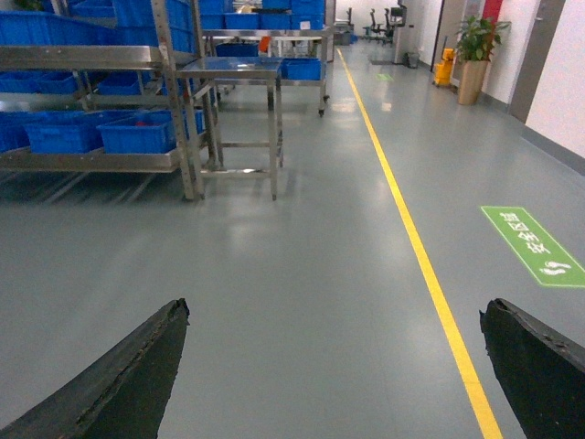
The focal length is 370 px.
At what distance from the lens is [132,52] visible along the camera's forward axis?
175.7 cm

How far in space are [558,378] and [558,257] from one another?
2170mm

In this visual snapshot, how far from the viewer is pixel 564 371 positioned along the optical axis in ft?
0.24

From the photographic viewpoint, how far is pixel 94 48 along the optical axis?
68.94 inches

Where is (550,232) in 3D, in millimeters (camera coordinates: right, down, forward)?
(1414, 21, 2043)

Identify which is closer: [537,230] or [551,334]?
[551,334]

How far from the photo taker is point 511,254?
185.1cm

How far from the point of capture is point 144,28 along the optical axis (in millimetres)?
2144

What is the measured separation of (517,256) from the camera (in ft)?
6.05

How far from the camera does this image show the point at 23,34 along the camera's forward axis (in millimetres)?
1789

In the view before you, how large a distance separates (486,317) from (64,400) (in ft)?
0.32

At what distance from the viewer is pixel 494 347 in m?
0.10

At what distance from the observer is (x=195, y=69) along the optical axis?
2019mm

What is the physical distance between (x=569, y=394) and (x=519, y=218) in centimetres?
246.7

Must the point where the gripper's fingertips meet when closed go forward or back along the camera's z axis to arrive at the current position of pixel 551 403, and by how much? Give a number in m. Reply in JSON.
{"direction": "back", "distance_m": 0.024}

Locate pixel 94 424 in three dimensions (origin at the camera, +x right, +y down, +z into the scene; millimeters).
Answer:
(-34, 32, 61)

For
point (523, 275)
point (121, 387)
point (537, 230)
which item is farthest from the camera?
point (537, 230)

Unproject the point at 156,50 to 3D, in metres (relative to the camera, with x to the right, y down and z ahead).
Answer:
(-0.712, -0.898, 1.835)

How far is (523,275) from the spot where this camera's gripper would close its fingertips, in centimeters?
193.1

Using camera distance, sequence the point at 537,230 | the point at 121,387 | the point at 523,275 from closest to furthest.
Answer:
the point at 121,387 → the point at 523,275 → the point at 537,230

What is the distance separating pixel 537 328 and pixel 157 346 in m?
0.09

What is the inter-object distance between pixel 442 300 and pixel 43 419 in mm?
1661

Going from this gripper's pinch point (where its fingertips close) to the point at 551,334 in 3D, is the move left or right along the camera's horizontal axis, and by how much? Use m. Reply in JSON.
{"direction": "right", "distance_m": 0.051}

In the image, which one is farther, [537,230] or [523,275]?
[537,230]

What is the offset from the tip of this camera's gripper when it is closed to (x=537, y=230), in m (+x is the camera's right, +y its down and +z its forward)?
(1.344, -0.012, 1.959)

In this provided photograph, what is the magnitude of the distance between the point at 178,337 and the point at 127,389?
24 millimetres
